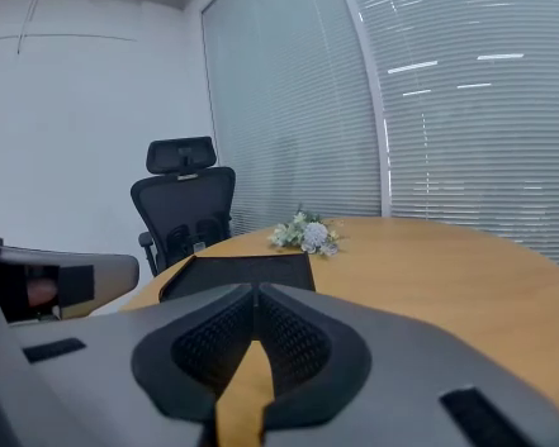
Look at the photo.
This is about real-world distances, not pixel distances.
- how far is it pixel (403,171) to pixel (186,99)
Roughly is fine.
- 151 cm
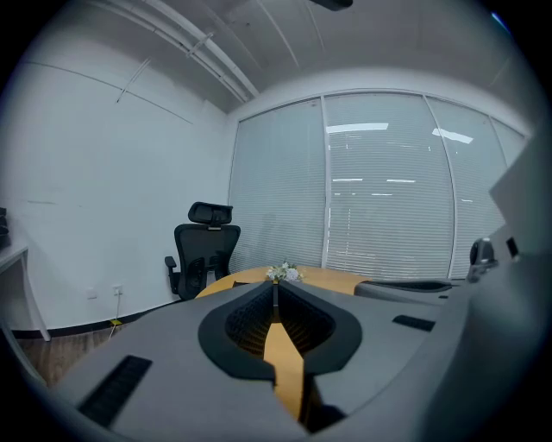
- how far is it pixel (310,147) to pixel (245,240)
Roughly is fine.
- 108 cm
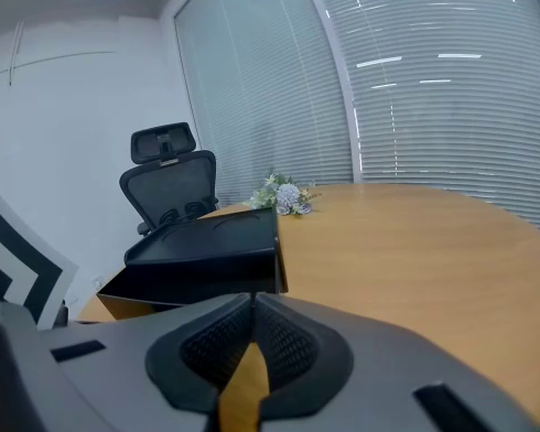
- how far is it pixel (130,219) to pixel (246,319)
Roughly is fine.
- 133 cm
